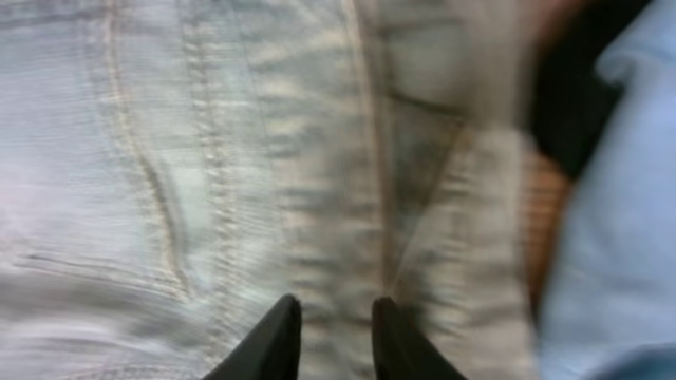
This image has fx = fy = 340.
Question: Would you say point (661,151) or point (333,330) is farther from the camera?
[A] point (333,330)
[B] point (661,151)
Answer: [A] point (333,330)

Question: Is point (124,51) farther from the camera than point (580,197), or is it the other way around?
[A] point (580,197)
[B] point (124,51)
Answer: [B] point (124,51)

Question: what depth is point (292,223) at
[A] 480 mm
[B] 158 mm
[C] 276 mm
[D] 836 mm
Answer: [B] 158 mm

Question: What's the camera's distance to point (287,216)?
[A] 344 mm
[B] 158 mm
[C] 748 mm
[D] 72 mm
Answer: [B] 158 mm

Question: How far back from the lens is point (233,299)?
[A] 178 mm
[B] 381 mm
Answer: [A] 178 mm

